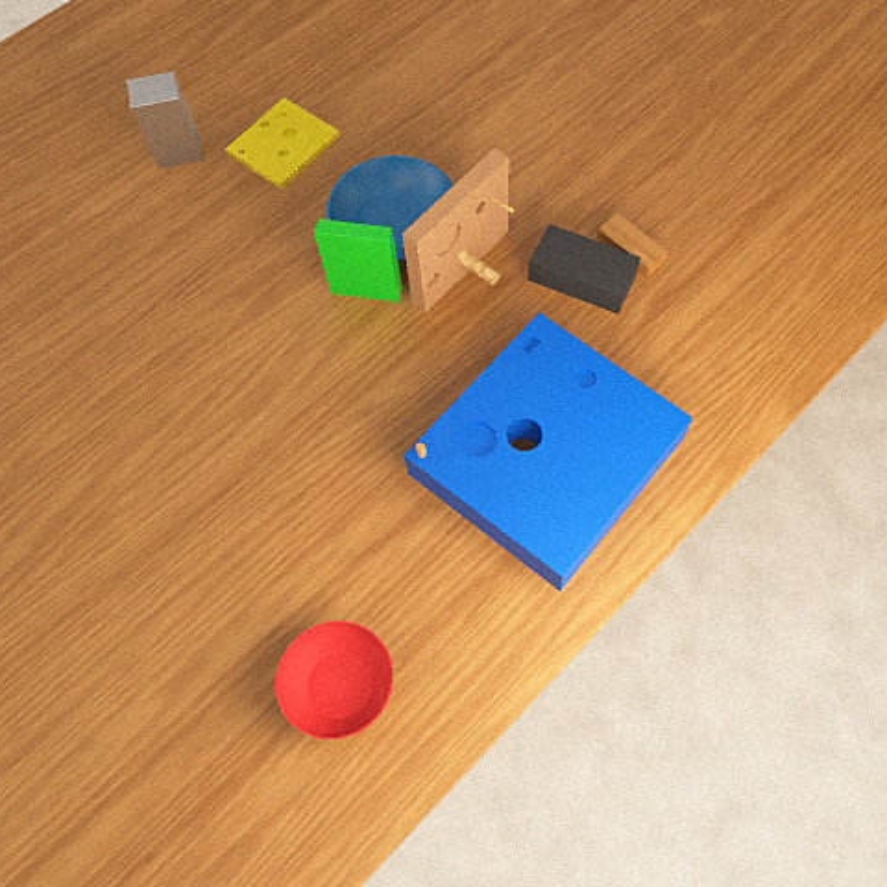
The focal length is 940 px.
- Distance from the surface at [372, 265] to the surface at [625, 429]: 32.3 cm
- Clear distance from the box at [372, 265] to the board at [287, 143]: 15.0 cm
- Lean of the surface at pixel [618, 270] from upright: 90°
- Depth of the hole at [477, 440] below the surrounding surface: 0.5 cm
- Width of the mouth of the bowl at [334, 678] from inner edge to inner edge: 10.3 cm
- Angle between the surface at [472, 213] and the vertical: 1°
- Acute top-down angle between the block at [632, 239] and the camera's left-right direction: 46°
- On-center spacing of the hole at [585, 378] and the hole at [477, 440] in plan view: 13.1 cm
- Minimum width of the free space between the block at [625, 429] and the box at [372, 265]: 14.8 cm
